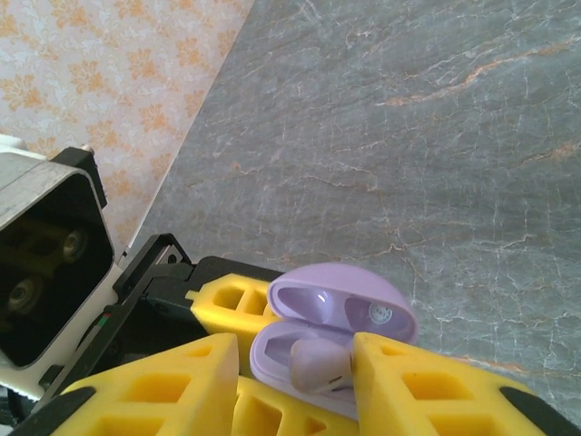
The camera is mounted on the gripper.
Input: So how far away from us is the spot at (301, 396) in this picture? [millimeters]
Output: 101 millimeters
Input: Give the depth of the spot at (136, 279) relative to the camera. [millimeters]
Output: 148 millimeters
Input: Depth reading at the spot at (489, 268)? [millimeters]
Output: 275 millimeters
